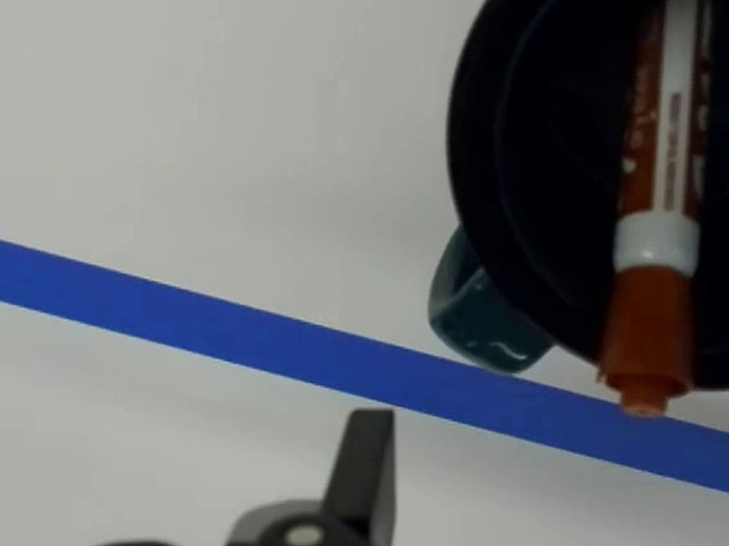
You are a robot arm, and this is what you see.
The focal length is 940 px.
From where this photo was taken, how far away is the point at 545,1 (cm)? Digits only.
16.5
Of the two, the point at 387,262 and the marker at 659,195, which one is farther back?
point at 387,262
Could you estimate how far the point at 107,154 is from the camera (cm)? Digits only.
30.0
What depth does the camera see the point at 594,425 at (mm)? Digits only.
308
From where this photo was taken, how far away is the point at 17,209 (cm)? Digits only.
31.5
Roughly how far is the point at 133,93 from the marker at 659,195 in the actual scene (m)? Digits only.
0.167
